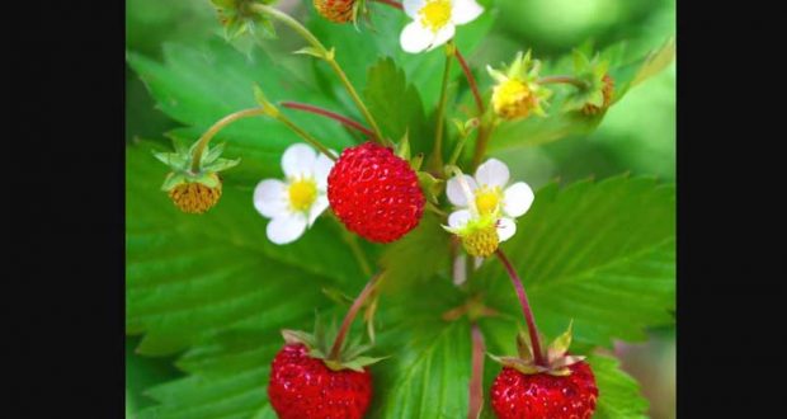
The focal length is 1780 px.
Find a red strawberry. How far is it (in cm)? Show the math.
Location: (375, 193)
Opposite edges: (340, 155), (409, 230)
Span in the image = sqrt((409 - 340)**2 + (230 - 155)**2) = 102 px
Actual span ~ 1.4 cm
Distance from the camera = focal length * actual span / span in the image = 1780 * 1.4 / 102 = 24.4 cm
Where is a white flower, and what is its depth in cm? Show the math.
Location: (295, 193)
Opposite edges: (273, 241), (314, 150)
Span in the image = sqrt((314 - 273)**2 + (241 - 150)**2) = 100 px
Actual span ~ 1.5 cm
Distance from the camera = focal length * actual span / span in the image = 1780 * 1.5 / 100 = 26.7 cm
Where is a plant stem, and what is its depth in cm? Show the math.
Location: (442, 112)
Opposite edges: (434, 169), (451, 41)
Span in the image = sqrt((451 - 434)**2 + (169 - 41)**2) = 129 px
Actual span ~ 1.8 cm
Distance from the camera = focal length * actual span / span in the image = 1780 * 1.8 / 129 = 24.8 cm
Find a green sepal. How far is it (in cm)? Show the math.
Location: (325, 345)
Opposite edges: (282, 330), (378, 361)
Span in the image = sqrt((378 - 282)**2 + (361 - 330)**2) = 101 px
Actual span ~ 1.4 cm
Distance from the camera = focal length * actual span / span in the image = 1780 * 1.4 / 101 = 24.7 cm
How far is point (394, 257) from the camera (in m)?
0.255
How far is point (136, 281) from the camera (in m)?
0.273
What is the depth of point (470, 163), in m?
0.255
